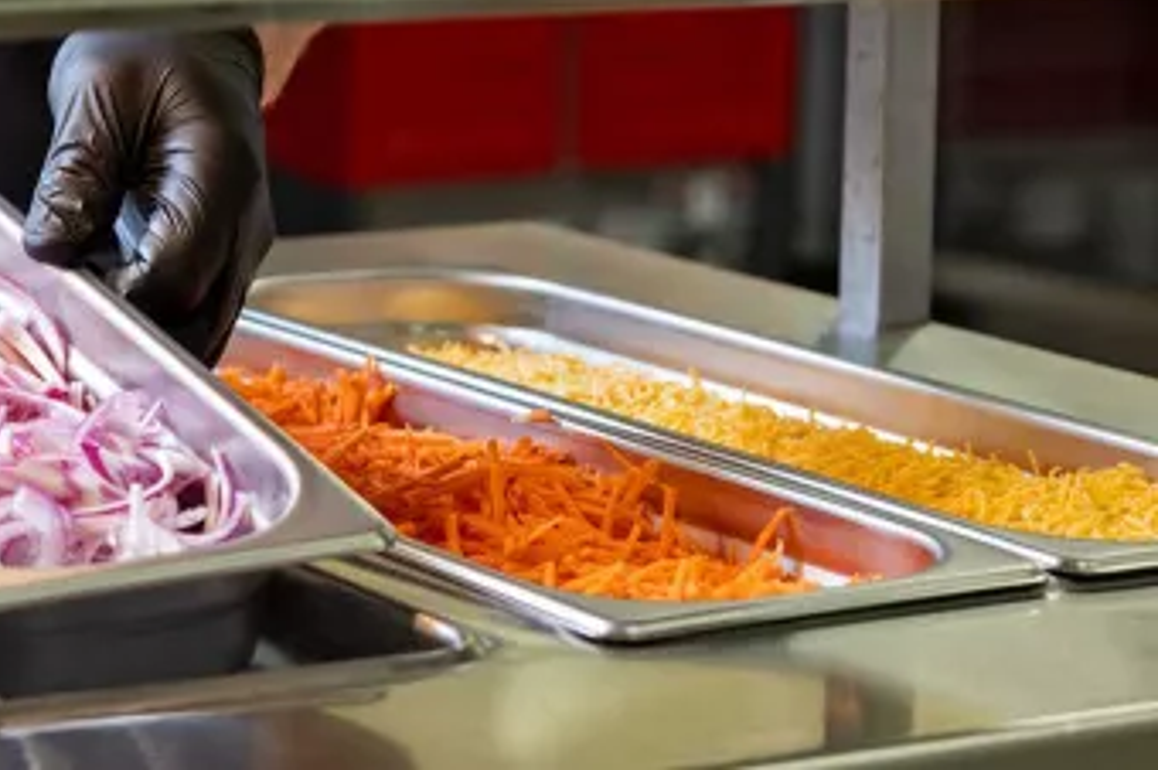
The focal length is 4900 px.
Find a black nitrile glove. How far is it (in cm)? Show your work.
Pixel: (161, 175)
Edges: (141, 35), (192, 352)
Size in pixels = √((192 - 141)² + (352 - 35)²) = 321 px
Physical size ≈ 13.7 cm
Depth = focal length · physical size / size in pixels = 4900 · 13.7 / 321 = 209.1 cm
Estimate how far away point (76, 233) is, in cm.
206.2
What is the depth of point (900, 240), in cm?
238.2
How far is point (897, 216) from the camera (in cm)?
238.5
